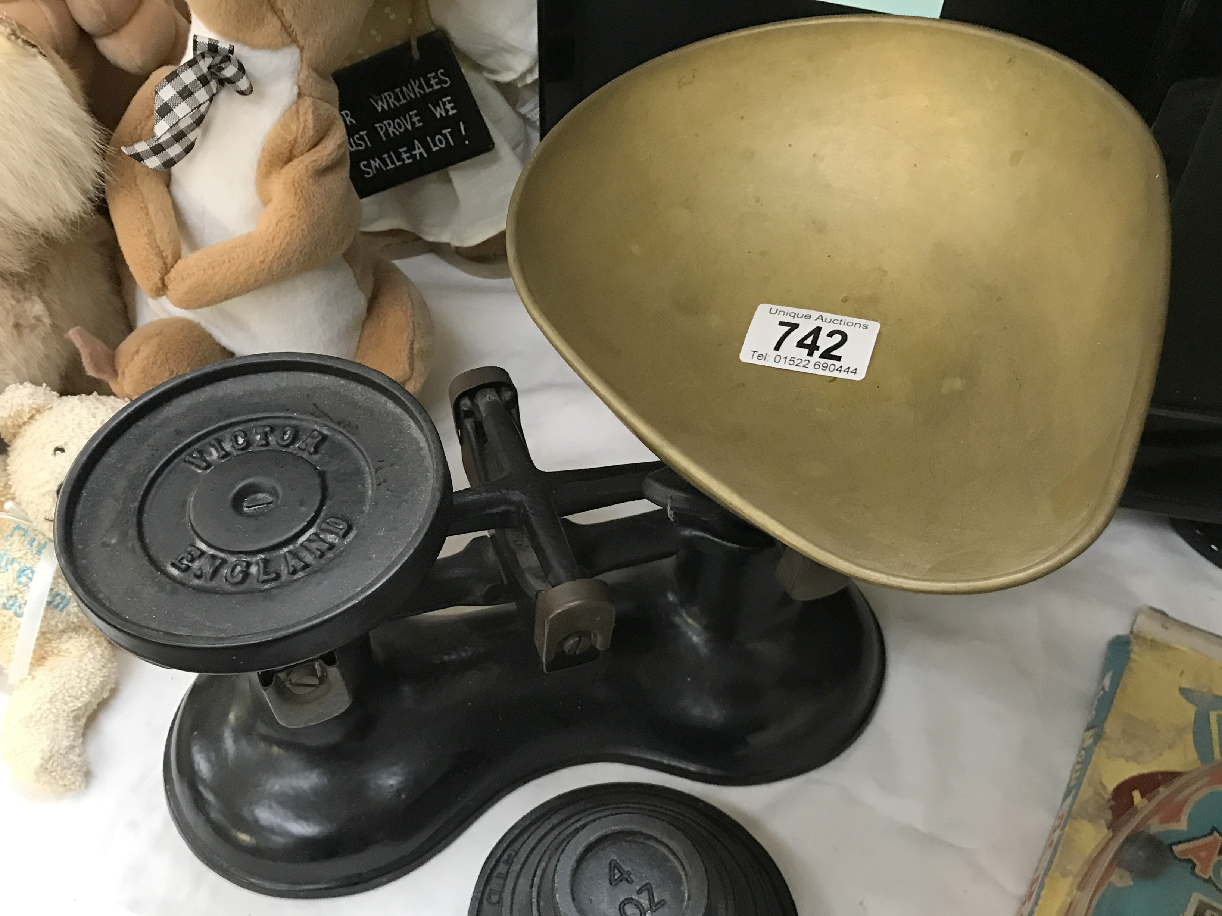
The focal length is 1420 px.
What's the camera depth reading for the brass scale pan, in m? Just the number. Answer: 0.518
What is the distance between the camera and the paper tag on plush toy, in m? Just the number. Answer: 0.683
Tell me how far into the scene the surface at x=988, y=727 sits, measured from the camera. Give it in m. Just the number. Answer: 0.576
